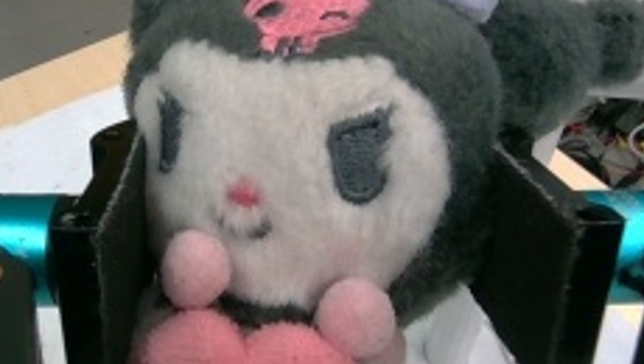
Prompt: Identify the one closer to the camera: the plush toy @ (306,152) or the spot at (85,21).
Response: The plush toy @ (306,152) sits closer.

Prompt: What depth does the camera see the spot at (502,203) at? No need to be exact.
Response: The camera is 87 mm from the spot at (502,203).

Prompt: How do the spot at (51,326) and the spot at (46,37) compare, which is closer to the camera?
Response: That would be the spot at (51,326).

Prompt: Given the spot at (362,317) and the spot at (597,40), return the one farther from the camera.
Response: The spot at (597,40), it's more distant.

